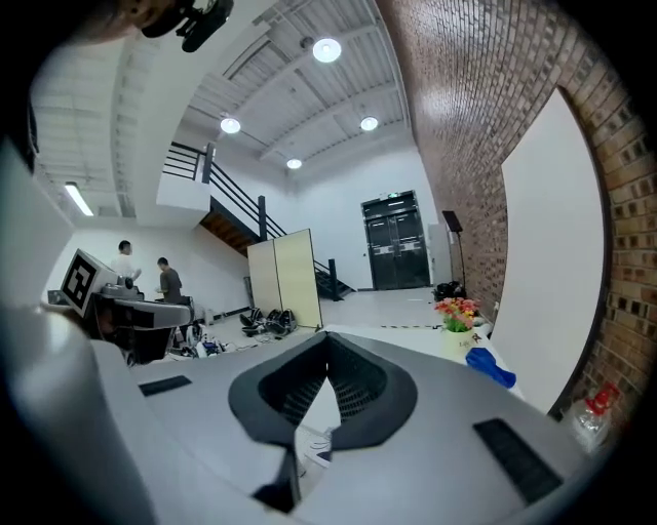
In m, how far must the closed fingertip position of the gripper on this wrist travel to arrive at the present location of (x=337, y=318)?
3.327

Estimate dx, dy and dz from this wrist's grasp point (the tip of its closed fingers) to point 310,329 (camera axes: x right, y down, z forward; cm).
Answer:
(-32.2, 123.7, 256.4)

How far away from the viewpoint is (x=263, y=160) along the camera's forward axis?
547.5cm

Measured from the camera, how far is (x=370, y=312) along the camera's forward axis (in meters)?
3.297

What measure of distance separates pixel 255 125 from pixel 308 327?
6.184 meters

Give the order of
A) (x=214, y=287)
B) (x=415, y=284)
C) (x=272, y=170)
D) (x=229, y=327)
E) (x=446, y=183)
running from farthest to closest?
(x=272, y=170), (x=415, y=284), (x=214, y=287), (x=229, y=327), (x=446, y=183)

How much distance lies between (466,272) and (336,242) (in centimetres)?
440.3

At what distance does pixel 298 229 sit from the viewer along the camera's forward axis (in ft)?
22.090

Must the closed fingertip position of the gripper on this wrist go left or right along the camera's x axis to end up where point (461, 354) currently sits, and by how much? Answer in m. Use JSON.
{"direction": "right", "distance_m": 0.467}

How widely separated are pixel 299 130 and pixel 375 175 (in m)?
3.092

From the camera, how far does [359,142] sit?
5.170 metres

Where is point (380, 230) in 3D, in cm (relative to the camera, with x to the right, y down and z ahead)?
(182.5, -102.3, 526.0)

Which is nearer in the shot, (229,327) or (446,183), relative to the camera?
(446,183)

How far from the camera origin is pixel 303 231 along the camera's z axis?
9.019 feet

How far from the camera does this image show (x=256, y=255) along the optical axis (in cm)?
334.4

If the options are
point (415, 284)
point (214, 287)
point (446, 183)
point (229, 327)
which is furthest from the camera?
point (415, 284)

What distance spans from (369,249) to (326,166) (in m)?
3.923

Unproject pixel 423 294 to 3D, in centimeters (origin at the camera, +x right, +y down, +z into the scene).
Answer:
(262.8, 99.1, 384.8)

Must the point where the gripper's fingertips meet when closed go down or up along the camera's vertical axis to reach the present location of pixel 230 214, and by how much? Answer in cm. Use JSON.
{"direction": "up", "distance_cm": 113.1}

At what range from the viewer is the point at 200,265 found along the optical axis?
3420mm

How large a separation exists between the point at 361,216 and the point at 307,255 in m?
3.533

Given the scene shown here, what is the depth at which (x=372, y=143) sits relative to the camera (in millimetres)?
4955

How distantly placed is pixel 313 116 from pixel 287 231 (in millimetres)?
4312

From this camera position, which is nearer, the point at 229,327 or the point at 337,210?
the point at 229,327

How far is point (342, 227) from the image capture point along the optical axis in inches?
230.40

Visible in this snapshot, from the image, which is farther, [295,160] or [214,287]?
[295,160]

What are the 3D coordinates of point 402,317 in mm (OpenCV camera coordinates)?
(1409, 1107, 2673)
